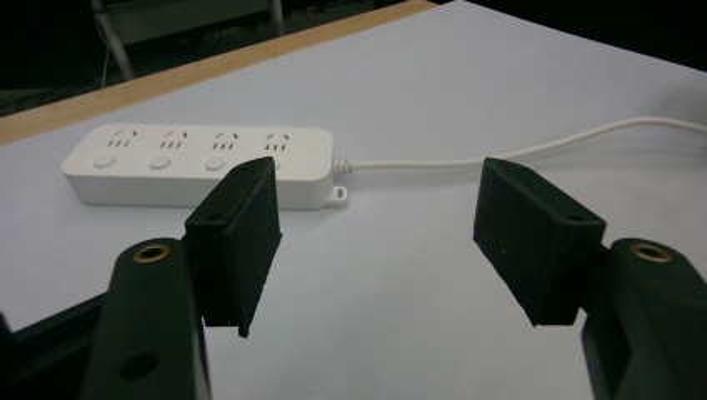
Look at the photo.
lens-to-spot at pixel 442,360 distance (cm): 20.1
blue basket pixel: not in view
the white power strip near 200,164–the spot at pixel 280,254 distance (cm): 9.3
